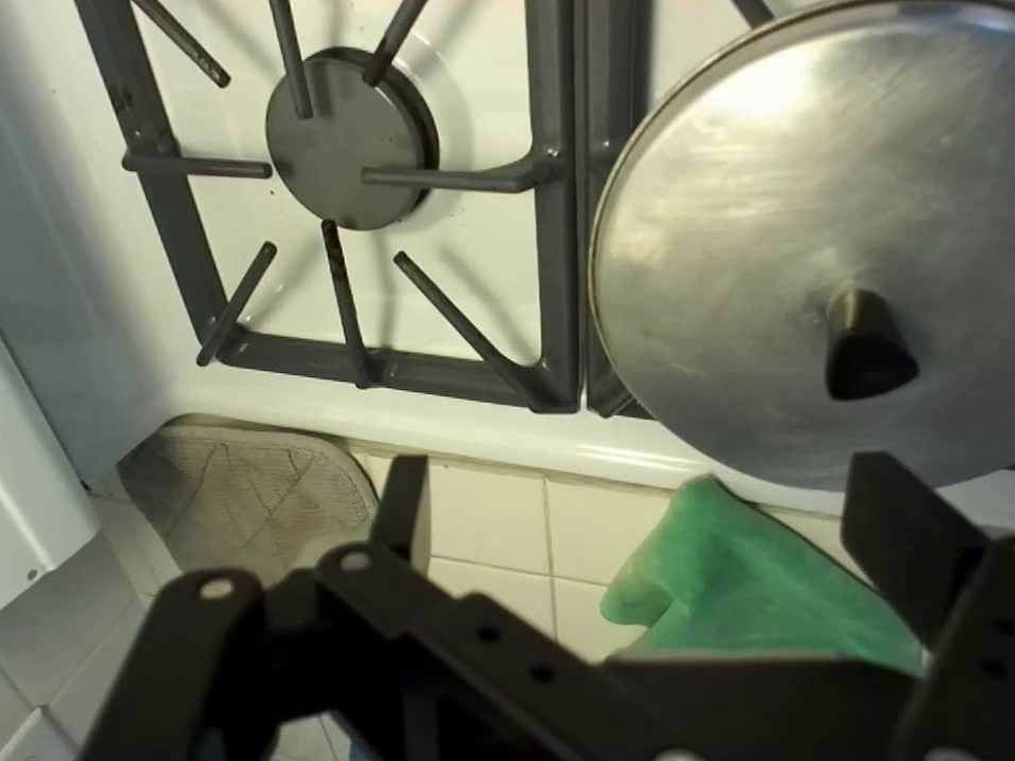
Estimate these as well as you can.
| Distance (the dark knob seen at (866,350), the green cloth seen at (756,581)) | 0.242 m |
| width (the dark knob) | 0.020 m |
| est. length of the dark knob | 0.029 m |
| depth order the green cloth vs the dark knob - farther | the green cloth |
